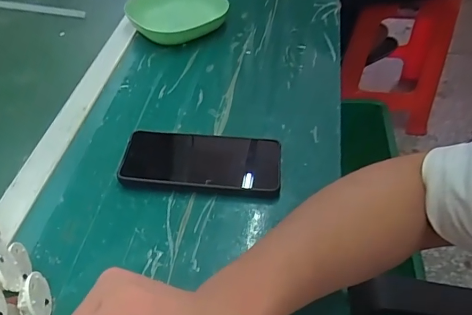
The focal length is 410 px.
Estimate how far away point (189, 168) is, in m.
0.426
